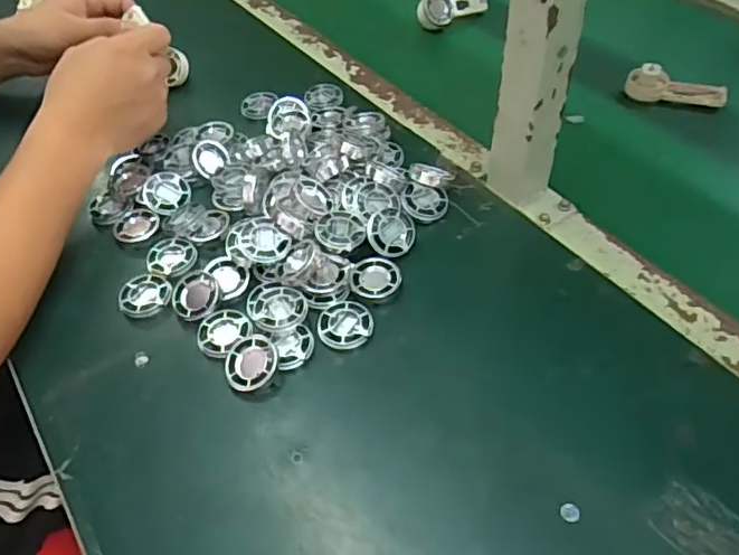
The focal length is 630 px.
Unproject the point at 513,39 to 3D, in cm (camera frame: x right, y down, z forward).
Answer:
(10.3, -17.0, 45.0)

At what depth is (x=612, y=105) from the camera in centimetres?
65.9

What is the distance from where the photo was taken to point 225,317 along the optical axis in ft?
1.522

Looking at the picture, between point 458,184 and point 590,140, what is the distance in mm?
205

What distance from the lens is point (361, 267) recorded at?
1.582ft

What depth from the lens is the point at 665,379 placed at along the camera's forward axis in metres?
0.414

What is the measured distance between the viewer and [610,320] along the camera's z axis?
448mm

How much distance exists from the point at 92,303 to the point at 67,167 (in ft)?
0.368

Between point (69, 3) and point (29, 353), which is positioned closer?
point (29, 353)

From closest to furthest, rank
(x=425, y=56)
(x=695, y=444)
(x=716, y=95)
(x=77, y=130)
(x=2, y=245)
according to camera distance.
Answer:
(x=695, y=444)
(x=2, y=245)
(x=77, y=130)
(x=716, y=95)
(x=425, y=56)

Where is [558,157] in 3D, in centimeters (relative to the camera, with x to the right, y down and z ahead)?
(20.7, -13.2, 69.2)

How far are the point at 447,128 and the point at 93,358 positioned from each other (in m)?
0.385

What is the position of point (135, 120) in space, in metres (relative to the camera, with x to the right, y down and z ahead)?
(-0.207, -0.139, 0.550)

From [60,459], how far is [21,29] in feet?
1.582

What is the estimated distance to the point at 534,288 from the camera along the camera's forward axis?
1.566 feet

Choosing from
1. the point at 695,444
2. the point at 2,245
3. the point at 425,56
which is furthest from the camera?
the point at 425,56

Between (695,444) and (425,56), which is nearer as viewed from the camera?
(695,444)

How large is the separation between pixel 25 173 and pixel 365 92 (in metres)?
0.344

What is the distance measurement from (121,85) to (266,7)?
0.340 m

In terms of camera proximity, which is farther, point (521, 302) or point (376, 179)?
point (376, 179)

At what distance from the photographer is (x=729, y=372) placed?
1.385 feet

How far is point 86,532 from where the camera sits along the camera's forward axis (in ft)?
1.234

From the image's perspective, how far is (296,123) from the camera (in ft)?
1.921
